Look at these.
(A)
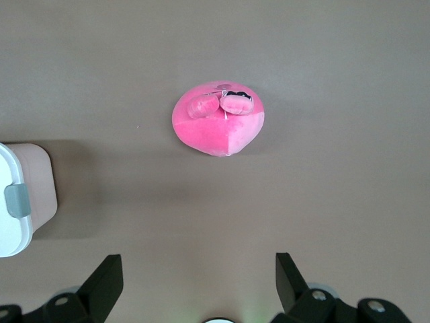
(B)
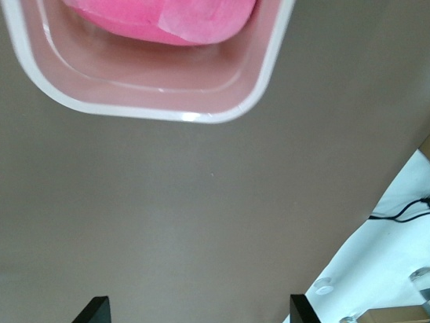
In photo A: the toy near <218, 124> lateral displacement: right by 0.7 inches
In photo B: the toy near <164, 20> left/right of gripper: left
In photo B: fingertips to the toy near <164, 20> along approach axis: 7.2 inches
